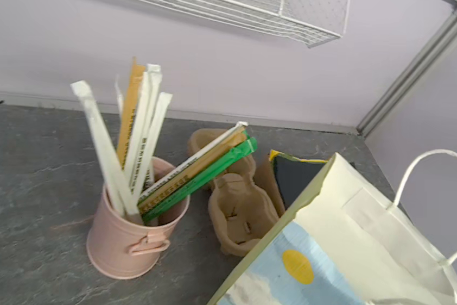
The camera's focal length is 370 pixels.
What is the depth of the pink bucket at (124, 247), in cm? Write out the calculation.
True size: about 8.7 cm
Opposite edges: (93, 219), (169, 243)
Apparent size = sqrt((169 - 93)^2 + (243 - 219)^2) = 80 px
Depth = focal length * true size / apparent size = 370 * 8.7 / 80 = 40.2 cm
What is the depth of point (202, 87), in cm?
70.2
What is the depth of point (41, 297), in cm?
40.0
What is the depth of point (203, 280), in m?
0.500
